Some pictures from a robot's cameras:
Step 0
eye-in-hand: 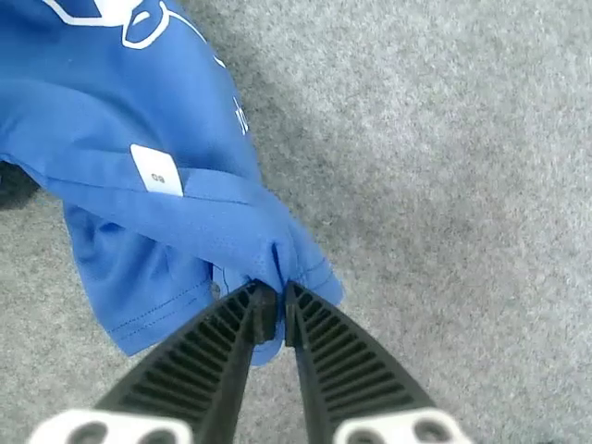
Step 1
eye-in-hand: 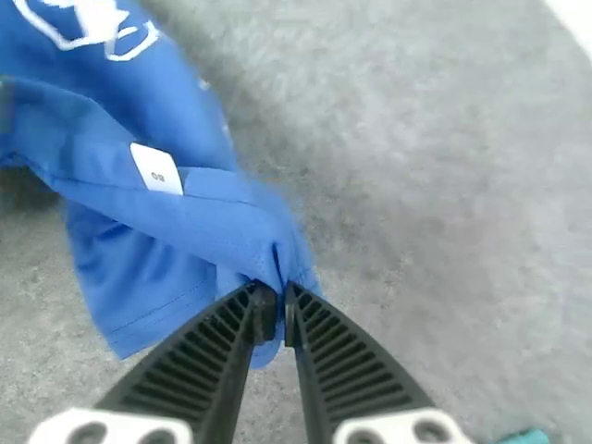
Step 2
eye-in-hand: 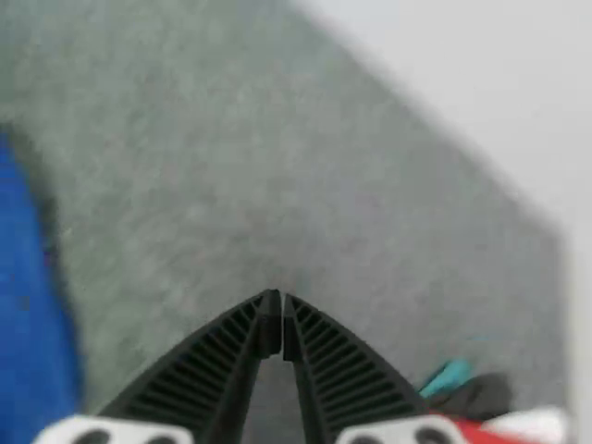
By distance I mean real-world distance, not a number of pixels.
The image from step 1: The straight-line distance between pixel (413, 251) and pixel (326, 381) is 9.7 inches.
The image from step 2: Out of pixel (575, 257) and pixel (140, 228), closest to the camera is pixel (140, 228).
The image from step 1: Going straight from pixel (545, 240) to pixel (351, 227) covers 7.0 inches.
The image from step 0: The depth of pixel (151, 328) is 9.2 inches.
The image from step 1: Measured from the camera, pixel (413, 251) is 12.7 inches away.
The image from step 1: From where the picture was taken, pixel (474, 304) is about 13.5 inches away.
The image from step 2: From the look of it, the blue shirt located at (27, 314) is 7.9 inches from the camera.
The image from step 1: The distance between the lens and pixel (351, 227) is 12.2 inches.
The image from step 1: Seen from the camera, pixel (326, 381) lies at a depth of 3.6 inches.
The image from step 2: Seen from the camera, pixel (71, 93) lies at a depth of 9.5 inches.
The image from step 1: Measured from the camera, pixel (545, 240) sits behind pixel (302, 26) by 2.7 inches.
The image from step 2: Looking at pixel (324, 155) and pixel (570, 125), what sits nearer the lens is pixel (324, 155).
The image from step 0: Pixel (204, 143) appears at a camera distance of 6.8 inches.
